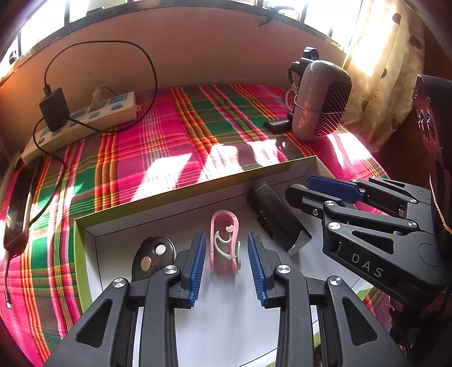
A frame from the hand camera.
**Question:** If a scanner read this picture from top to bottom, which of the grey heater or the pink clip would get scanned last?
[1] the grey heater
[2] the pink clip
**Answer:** 2

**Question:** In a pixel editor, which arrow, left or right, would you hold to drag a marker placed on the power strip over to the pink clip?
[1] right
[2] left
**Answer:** 1

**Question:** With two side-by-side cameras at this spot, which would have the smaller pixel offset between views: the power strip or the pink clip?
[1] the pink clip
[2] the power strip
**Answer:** 2

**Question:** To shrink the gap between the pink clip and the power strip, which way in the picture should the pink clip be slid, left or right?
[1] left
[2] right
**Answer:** 1

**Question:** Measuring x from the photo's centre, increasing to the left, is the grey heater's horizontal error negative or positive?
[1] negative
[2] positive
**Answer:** 1

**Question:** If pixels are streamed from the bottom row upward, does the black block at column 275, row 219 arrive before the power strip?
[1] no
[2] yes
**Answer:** 2

